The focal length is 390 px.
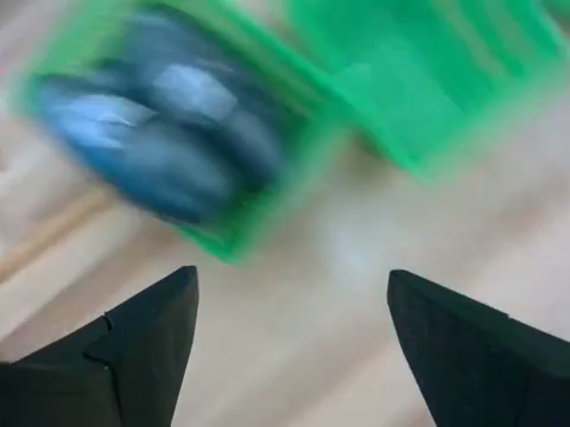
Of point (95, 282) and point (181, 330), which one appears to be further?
point (95, 282)

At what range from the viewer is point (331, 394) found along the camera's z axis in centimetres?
26.6

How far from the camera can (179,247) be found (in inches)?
10.11

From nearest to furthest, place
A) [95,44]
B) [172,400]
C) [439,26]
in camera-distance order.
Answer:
[172,400], [95,44], [439,26]

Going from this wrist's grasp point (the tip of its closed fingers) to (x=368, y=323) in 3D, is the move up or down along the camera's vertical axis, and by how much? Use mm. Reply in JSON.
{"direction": "down", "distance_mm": 56}

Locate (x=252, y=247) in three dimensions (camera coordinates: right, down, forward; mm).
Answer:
(-23, 23, 261)

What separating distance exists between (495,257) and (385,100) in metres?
0.135

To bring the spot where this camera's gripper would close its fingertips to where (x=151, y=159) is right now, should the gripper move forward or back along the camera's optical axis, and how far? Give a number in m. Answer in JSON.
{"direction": "forward", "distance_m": 0.062}

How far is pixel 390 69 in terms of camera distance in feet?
0.880

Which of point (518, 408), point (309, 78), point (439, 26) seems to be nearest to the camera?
point (518, 408)

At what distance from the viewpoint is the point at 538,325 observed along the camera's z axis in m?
0.280

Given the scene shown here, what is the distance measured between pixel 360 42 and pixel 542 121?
141 mm

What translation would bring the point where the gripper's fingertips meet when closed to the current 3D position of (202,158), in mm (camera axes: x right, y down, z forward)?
(-42, -46, 72)

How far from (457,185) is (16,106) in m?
0.307

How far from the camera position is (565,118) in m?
0.283

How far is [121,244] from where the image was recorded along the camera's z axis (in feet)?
0.829

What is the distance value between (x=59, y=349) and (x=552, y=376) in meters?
0.075

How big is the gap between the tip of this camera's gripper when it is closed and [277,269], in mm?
155

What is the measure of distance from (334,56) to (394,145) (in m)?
0.073

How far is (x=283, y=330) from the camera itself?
26.3cm

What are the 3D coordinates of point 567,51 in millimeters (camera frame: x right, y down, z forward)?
(198, -114, 283)

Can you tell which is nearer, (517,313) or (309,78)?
(309,78)

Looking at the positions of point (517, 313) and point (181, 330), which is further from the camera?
point (517, 313)

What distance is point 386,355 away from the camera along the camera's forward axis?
0.886 feet

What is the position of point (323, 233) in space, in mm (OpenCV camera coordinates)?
(26, 13, 266)

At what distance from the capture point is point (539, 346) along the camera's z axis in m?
0.066

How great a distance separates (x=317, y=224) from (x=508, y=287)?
14.2 cm
